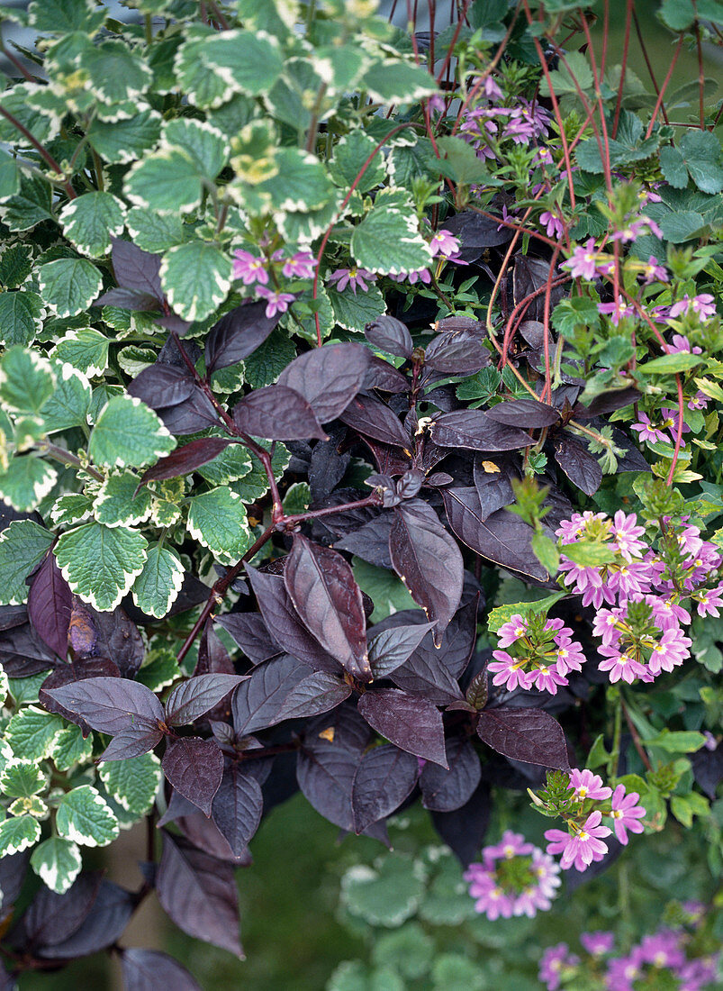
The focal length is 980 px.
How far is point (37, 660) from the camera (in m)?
0.463
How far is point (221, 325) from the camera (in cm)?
42.3
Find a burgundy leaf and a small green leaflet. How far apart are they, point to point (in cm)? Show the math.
Burgundy leaf: pixel (329, 603), depth ~ 39.9 cm
Small green leaflet: pixel (101, 562), depth ~ 42.1 cm
Gap across the image ~ 10.0 cm
Depth gap = 42.1 - 39.9 = 2.2 cm
Total distance = sqrt(gap across the image**2 + depth gap**2) = sqrt(10.0**2 + 2.2**2) = 10.2 cm
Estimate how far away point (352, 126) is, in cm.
43.4
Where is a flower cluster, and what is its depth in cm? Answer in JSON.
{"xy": [535, 653], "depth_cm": 41.3}
